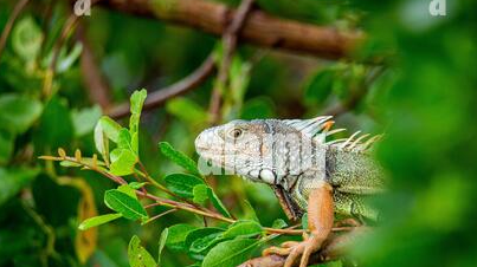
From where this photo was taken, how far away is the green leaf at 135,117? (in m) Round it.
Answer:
1.2 meters
